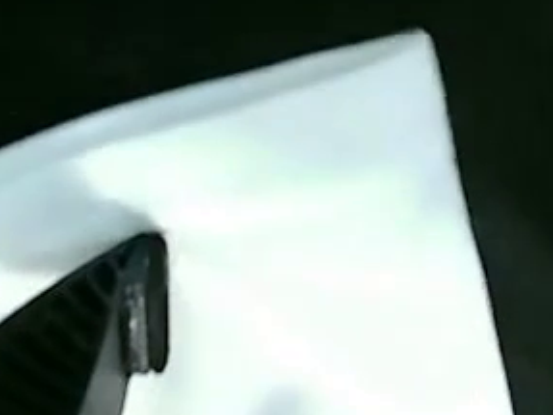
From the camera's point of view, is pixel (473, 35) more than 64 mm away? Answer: yep
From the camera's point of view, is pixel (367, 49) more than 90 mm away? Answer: yep
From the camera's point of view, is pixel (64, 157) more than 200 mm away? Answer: nope
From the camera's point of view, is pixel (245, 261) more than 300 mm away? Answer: nope
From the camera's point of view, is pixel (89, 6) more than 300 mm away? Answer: nope
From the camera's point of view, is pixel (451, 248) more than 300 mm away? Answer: nope
